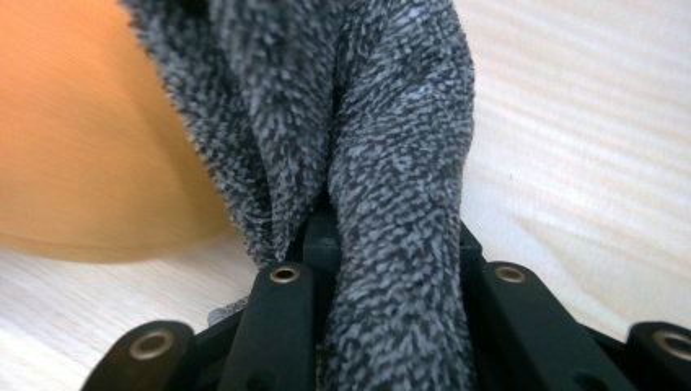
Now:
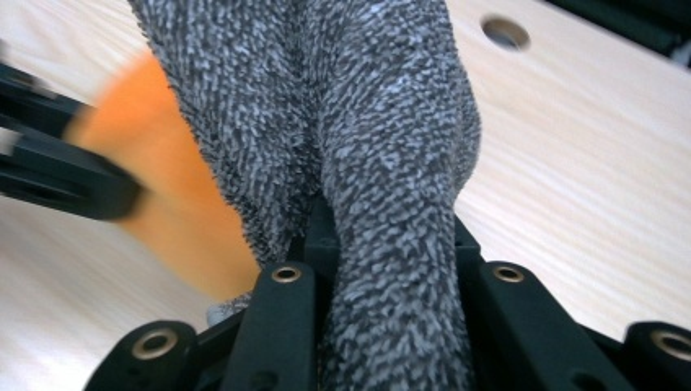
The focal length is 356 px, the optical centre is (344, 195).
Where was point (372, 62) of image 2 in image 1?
moved
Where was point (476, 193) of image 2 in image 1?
hidden
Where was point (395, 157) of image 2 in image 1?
moved
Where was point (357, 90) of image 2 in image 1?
moved
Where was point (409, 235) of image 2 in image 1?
moved
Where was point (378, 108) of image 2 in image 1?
moved
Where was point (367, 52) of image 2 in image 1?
moved
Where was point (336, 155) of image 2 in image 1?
moved
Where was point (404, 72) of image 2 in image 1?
moved
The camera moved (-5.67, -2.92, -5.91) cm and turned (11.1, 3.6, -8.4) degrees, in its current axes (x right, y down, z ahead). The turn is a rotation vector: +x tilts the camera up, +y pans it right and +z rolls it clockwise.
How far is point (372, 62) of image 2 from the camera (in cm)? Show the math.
In image 1: it moved, so can't triangulate
Estimated depth ≈ 8.2 cm
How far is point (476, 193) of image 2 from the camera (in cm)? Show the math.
In image 1: hidden, so can't triangulate
Estimated depth ≈ 24.6 cm
